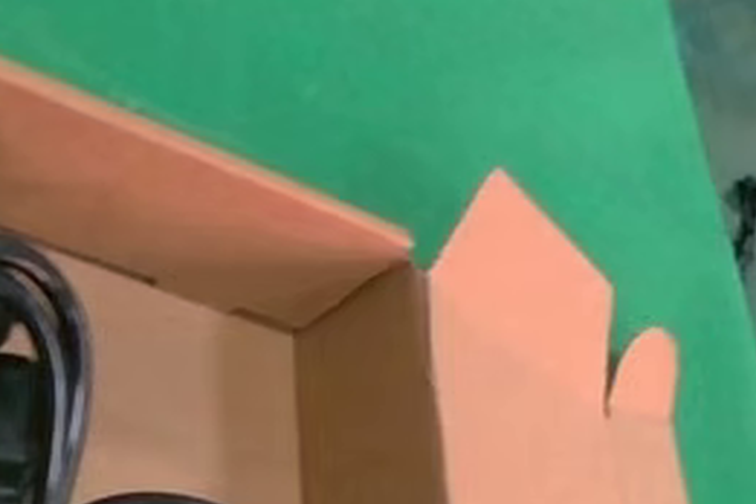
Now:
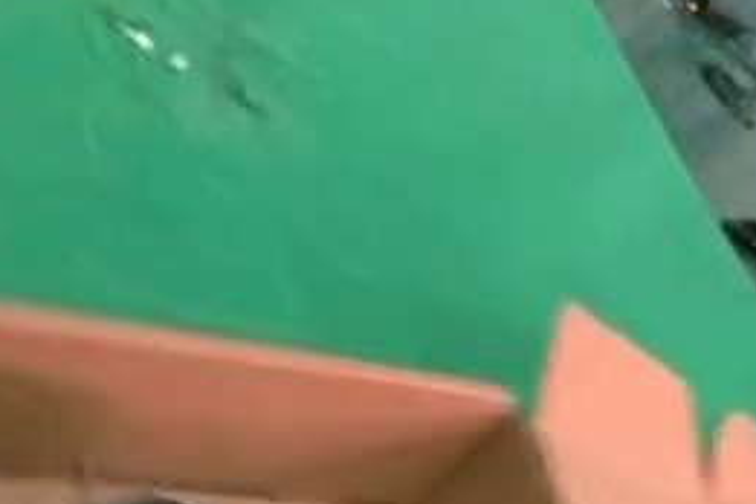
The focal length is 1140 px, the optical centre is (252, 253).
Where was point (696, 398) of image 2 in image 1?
[615, 301]
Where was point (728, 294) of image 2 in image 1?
[690, 217]
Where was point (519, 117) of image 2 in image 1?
out of view
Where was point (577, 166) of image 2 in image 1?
[574, 58]
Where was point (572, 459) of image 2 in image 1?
[458, 315]
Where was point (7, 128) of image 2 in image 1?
out of view
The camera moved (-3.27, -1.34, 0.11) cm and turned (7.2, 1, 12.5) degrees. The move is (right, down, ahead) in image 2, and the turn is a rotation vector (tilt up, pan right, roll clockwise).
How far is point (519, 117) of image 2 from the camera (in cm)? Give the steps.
Match in image 1: out of view, so can't triangulate
Estimated depth ≈ 58.9 cm
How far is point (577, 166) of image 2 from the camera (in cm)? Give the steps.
Match in image 1: (574, 58)
Lens distortion: small
Corrected for the turn = (574, 58) rotated by (-7.2, -1, -12.5) degrees = (514, 141)
Shift in x = 514 - 577 = -63 px
Pixels from centre = 514 - 252 = 262 px
Depth = (focal length * move right - pixels from centre * move ahead) / shift = (1140 * (-3.27) - 262 * 0.11) / (-63) = (-3727.8 - 28.82) / (-63) = -3756.62 / (-63) = 59.6 cm
